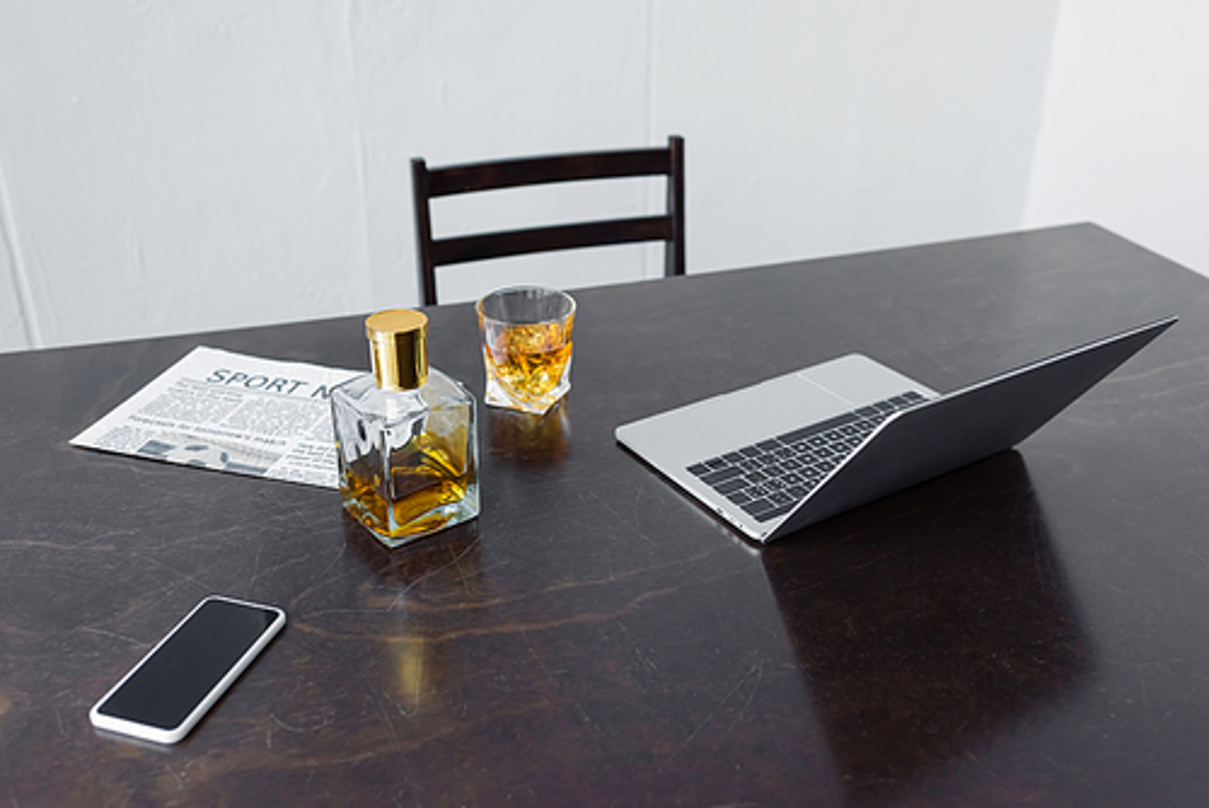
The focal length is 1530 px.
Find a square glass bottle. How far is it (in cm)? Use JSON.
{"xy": [405, 436], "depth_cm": 106.1}
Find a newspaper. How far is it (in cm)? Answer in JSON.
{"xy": [230, 417], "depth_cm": 123.4}
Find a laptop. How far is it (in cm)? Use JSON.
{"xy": [854, 434], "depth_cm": 121.5}
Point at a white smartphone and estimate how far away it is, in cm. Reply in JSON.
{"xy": [187, 671], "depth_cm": 96.9}
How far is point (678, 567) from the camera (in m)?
1.063
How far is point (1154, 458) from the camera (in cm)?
119.2
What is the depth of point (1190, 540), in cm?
109.7
